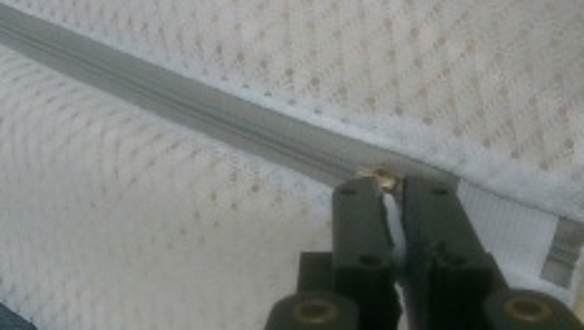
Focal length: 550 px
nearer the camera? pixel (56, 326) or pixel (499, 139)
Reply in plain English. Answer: I'd say pixel (499, 139).
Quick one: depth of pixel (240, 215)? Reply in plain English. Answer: It's 164 mm away.
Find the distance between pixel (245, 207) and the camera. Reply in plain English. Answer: 164 mm.
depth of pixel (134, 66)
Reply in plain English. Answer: Depth: 197 mm.
